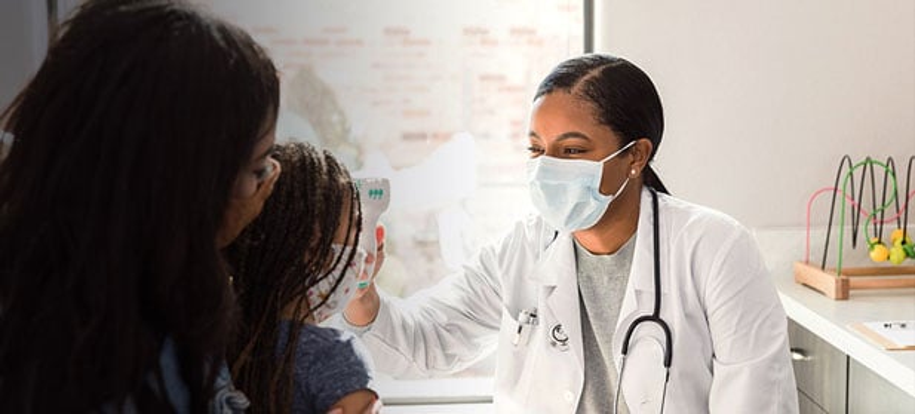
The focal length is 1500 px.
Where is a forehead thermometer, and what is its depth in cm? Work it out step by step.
Location: (370, 217)
Edge pixels: (365, 287), (374, 178)
Apparent size = sqrt((374 - 365)^2 + (287 - 178)^2) = 109 px
Actual size ≈ 12.9 cm
Distance from the camera = focal length * actual size / apparent size = 1500 * 12.9 / 109 = 177.5 cm
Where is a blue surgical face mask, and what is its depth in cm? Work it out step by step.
Location: (570, 190)
Edge pixels: (530, 189), (622, 192)
Apparent size = sqrt((622 - 530)^2 + (192 - 189)^2) = 92 px
Actual size ≈ 11.7 cm
Distance from the camera = focal length * actual size / apparent size = 1500 * 11.7 / 92 = 190.8 cm
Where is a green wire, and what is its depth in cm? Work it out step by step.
Location: (871, 215)
Edge pixels: (835, 273), (880, 162)
Apparent size = sqrt((880 - 835)^2 + (273 - 162)^2) = 120 px
Actual size ≈ 18.9 cm
Distance from the camera = focal length * actual size / apparent size = 1500 * 18.9 / 120 = 236.2 cm
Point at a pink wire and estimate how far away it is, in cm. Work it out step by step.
Location: (853, 205)
Edge pixels: (807, 223), (914, 196)
Apparent size = sqrt((914 - 807)^2 + (223 - 196)^2) = 110 px
Actual size ≈ 18.3 cm
Distance from the camera = focal length * actual size / apparent size = 1500 * 18.3 / 110 = 249.5 cm
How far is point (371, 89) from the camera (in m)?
2.52
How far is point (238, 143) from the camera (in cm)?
124.6
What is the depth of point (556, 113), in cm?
188.0
